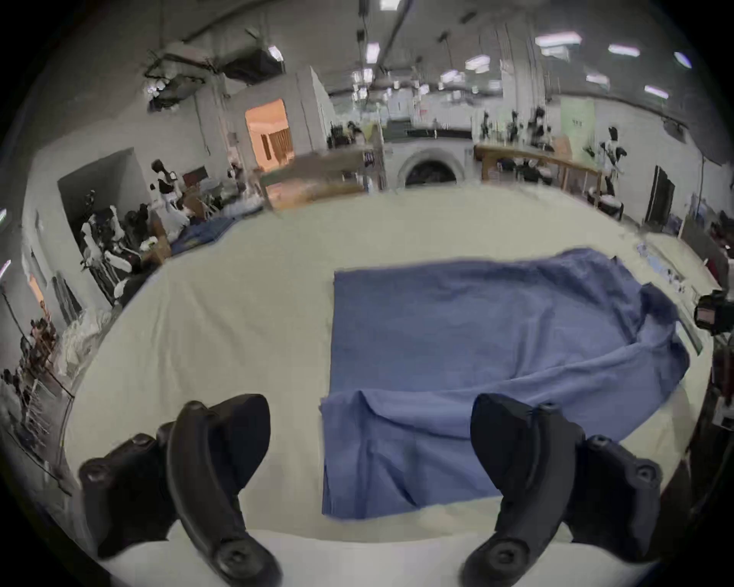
Query: Check whether the distance from the camera to the surface at <239, 286> exceeds 100 centimeters.
[A] No
[B] Yes
Result: [A] No
Query: depth check: the surface at <531, 352> vs the surface at <205, 286>, which is farther
[A] the surface at <531, 352>
[B] the surface at <205, 286>
Result: [B] the surface at <205, 286>
Query: I need to know: is the surface at <436, 157> nearer the camera than the surface at <303, 392> is?
[A] No
[B] Yes
Result: [A] No
Query: Quick check: how far is the surface at <260, 157> from the surface at <239, 286>?
[A] 1318 centimeters
[B] 643 centimeters
Result: [B] 643 centimeters
Query: Between the surface at <260, 157> and the surface at <233, 181>, what's closest to the camera?
[A] the surface at <260, 157>
[B] the surface at <233, 181>
Result: [B] the surface at <233, 181>
